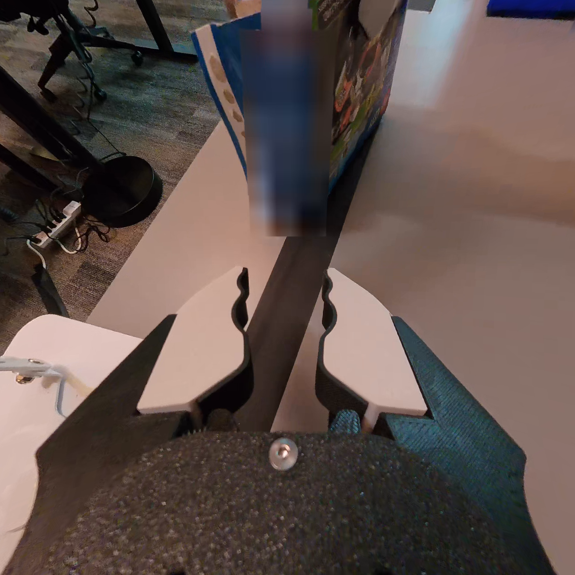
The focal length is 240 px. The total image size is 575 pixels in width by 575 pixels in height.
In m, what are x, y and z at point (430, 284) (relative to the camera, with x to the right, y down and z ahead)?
(0.121, -0.002, 0.204)

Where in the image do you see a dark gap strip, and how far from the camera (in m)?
(286, 311), 0.210 m

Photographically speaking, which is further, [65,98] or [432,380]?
[65,98]

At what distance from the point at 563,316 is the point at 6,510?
430mm

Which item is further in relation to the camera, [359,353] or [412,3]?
[412,3]

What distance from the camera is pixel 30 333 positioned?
0.224m

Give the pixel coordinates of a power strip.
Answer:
(60, 225)

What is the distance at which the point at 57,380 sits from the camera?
202 mm

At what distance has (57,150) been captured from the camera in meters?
1.274

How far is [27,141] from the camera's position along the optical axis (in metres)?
1.472

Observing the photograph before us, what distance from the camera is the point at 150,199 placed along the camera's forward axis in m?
1.148

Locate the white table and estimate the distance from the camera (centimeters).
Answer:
(451, 249), 21.3 centimeters

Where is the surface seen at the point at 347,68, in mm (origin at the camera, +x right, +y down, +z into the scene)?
(39, -143, 157)

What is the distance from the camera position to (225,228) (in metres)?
0.247

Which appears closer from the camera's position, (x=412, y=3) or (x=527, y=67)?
(x=527, y=67)

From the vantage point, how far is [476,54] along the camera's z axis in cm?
29.8

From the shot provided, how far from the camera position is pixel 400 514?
42 millimetres

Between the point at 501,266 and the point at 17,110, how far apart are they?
1869 millimetres

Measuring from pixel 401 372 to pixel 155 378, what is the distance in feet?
0.232

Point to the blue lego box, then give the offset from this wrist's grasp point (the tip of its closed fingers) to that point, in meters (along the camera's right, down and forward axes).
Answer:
[361,93], offset (0.059, -0.144, 0.047)

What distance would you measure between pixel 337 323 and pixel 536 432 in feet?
0.607
